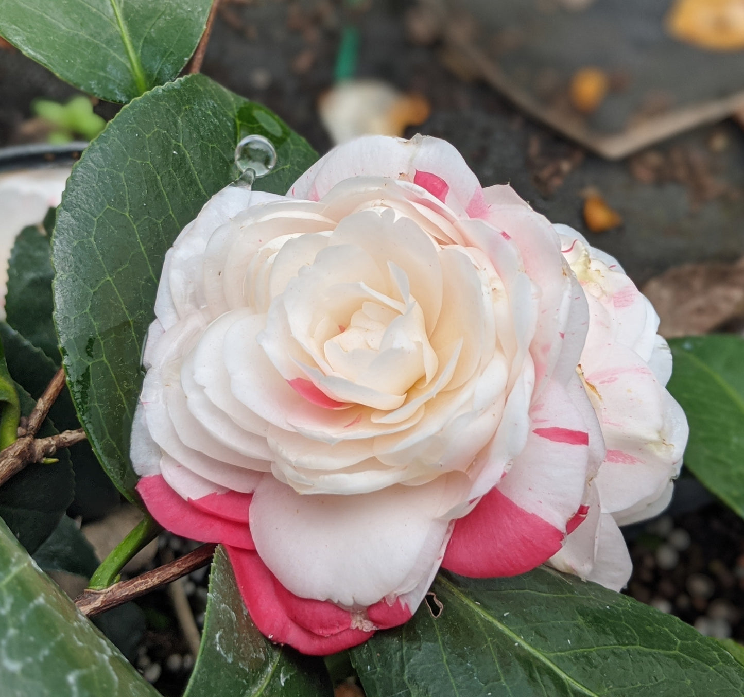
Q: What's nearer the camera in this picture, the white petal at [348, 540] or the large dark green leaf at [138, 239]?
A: white petal
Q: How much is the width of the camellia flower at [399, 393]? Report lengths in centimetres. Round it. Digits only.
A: 9
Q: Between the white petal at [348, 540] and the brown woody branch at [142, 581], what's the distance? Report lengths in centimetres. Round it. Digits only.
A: 5
